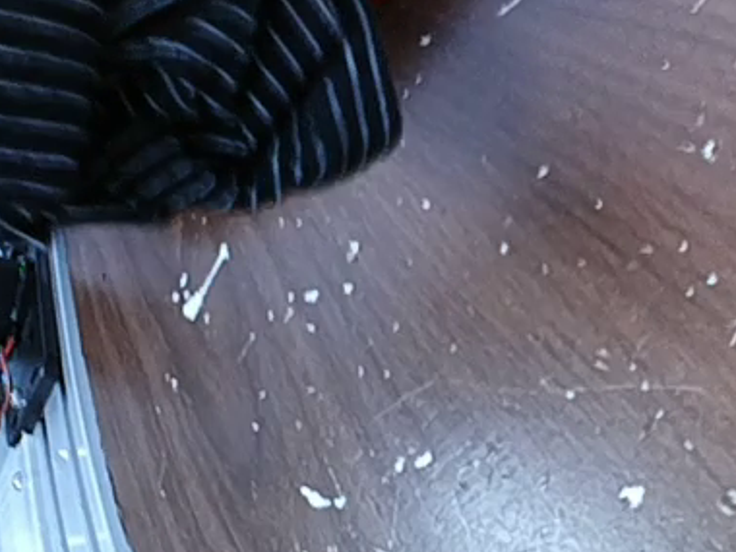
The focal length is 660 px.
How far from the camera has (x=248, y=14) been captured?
0.318 ft

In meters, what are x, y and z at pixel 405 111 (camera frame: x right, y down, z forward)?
(0.011, -0.049, 0.191)

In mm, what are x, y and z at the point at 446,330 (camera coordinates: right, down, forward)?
(18, 13, 152)

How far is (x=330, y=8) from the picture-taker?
10.4cm

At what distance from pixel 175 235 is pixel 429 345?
0.519 feet

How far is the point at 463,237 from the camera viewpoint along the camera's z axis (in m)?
0.158

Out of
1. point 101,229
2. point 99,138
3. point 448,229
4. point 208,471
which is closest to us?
point 99,138

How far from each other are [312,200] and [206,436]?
0.084 m

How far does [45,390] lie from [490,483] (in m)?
0.285

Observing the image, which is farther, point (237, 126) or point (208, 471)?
point (208, 471)

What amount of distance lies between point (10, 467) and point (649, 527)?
0.369m

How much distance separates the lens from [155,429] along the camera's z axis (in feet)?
0.770

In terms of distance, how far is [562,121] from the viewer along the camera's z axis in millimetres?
148

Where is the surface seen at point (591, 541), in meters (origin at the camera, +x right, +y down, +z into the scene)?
(0.041, 0.049, 0.110)

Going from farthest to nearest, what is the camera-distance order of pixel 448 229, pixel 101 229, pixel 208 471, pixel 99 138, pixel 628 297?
1. pixel 101 229
2. pixel 208 471
3. pixel 448 229
4. pixel 628 297
5. pixel 99 138

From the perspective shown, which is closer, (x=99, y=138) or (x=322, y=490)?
(x=99, y=138)

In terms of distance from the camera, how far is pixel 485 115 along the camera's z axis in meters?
0.167

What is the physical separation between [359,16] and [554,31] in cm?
7.6

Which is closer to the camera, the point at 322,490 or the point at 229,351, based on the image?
the point at 322,490

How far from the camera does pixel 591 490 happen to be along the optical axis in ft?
0.372

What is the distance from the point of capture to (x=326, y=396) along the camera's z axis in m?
0.173

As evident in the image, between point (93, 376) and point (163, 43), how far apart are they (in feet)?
0.779

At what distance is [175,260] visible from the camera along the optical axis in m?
0.266
